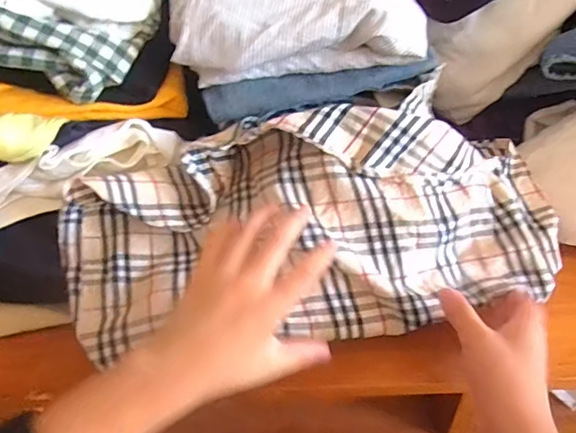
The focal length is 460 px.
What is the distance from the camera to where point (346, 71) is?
1.297 feet

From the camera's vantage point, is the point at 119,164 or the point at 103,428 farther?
the point at 119,164

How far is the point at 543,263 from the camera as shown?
360 mm

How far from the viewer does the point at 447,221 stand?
351 millimetres

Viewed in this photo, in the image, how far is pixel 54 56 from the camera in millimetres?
366

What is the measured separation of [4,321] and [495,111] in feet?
1.83

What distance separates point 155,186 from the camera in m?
0.37

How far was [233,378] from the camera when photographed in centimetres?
27.5

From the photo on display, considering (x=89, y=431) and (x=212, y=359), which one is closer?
(x=89, y=431)

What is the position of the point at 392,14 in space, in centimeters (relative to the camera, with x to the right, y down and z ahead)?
(8.3, -16.0, 35.9)

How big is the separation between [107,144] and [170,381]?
0.710 feet

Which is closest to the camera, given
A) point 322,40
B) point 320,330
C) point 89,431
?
point 89,431

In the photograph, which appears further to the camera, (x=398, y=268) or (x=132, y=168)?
(x=132, y=168)

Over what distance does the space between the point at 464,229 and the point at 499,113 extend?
0.813 feet

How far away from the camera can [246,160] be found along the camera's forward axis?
0.41 metres

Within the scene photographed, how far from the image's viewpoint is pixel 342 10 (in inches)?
14.00

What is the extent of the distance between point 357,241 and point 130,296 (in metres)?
0.17

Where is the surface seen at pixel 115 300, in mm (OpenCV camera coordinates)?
(-128, 62, 348)

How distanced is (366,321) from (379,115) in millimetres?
155

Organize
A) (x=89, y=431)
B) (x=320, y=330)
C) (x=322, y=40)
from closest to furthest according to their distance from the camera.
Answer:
(x=89, y=431) → (x=320, y=330) → (x=322, y=40)

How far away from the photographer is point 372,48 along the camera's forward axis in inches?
14.86

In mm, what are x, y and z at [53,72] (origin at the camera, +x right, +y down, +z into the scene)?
(-186, -114, 372)

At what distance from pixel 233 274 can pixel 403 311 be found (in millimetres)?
130
